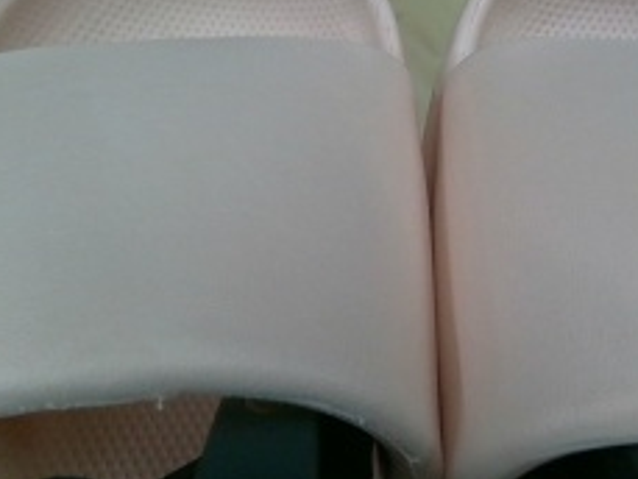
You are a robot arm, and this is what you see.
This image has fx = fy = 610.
the spot at column 349, row 32 camera range (cm):
16.7
the spot at column 564, row 90 z-depth (cm):
10.1
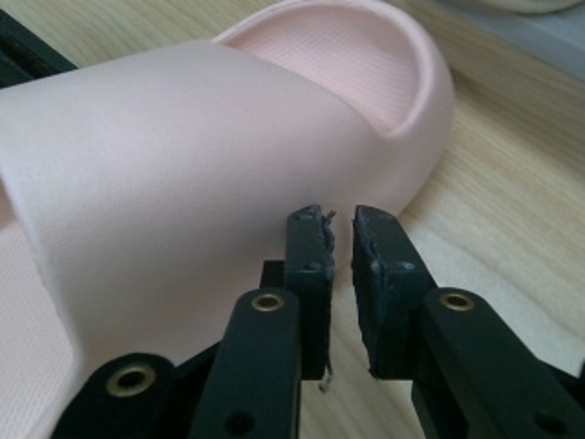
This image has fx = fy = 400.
the spot at column 558, row 335 camera range (cm):
11.4
the spot at column 194, row 200 z-depth (cm):
9.1
